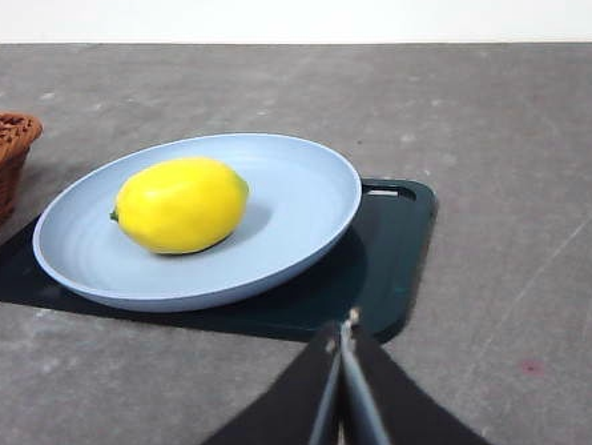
viewer distance to the point at (280, 4): 752 mm
sensor-to-point at (8, 83) distance: 738 mm
camera depth of the point at (482, 335): 298 mm
depth margin the point at (153, 289) over the point at (93, 427): 68 mm
